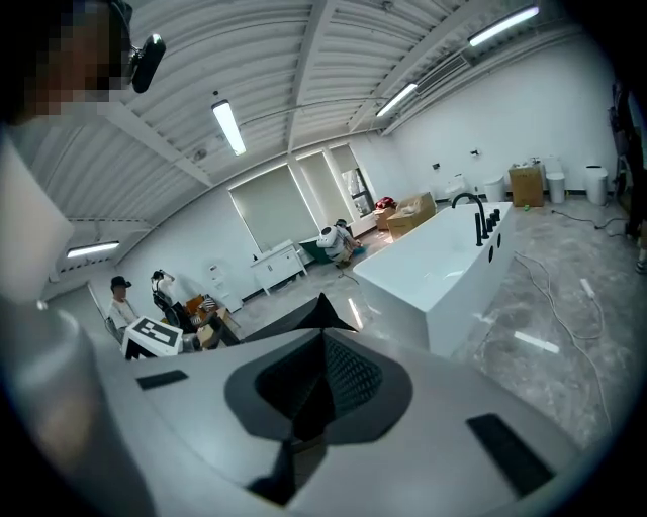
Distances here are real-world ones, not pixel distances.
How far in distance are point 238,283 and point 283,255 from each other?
1370 millimetres

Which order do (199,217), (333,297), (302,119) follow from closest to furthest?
1. (333,297)
2. (302,119)
3. (199,217)

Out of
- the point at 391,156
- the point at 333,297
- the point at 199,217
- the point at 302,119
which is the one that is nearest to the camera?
the point at 333,297

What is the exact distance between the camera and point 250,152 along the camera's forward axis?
274.1cm

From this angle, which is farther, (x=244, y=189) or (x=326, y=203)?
(x=326, y=203)

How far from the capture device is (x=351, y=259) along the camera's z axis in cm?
304.3

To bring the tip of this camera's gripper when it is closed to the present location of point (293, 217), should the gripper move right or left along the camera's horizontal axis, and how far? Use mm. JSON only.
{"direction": "left", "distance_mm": 742}

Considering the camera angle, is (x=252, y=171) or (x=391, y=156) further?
(x=391, y=156)

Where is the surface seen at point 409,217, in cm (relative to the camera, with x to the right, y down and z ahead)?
(142.7, -60.4, 229.7)

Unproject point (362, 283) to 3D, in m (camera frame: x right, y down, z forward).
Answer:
(0.293, 0.225, 1.129)

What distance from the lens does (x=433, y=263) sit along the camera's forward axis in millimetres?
1319

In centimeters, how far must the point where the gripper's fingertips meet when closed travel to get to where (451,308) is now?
80.8

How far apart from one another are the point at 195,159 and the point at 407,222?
3.455 meters

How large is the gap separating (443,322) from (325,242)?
2.014 meters

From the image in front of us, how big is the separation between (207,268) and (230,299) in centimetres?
93.0

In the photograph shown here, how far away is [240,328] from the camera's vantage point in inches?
93.50

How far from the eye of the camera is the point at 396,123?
10.298 feet

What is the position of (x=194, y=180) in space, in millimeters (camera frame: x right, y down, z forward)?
(-2681, -1528, 2397)

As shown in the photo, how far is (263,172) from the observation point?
3.273 metres

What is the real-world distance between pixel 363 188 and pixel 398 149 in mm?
1752

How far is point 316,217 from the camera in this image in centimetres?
380.3

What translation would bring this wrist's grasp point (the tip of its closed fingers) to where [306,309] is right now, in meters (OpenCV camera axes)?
(-0.064, 0.177, 0.497)

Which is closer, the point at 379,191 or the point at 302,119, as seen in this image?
the point at 302,119

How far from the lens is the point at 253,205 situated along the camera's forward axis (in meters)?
3.324

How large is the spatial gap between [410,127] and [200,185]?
216.28 inches

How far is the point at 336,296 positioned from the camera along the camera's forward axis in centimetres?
207.4

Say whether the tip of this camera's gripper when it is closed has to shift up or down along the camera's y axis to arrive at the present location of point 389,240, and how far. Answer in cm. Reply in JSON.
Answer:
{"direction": "up", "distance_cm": 32.7}
